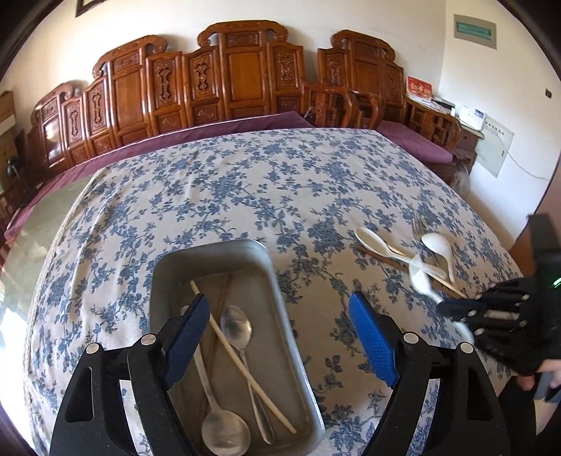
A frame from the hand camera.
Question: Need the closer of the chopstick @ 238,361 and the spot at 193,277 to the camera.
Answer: Closer: the chopstick @ 238,361

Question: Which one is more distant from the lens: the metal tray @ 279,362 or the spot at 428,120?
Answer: The spot at 428,120, I'd say.

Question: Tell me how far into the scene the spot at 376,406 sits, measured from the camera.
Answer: 14.7 cm from the camera.

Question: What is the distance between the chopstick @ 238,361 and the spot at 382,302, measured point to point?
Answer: Estimated: 17.4 cm.

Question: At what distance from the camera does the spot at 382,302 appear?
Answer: Estimated at 22.9 cm.

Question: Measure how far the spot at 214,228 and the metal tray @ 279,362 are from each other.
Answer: ~20.9 cm

